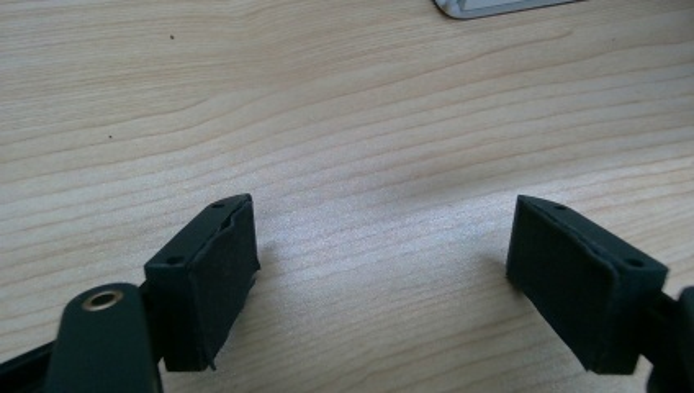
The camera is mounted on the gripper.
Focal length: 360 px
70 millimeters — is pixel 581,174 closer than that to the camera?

No.

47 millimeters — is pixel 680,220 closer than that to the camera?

No.

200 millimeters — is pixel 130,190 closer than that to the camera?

Yes.

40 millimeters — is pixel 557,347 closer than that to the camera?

No.

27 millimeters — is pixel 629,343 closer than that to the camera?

No.

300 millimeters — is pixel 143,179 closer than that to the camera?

Yes.

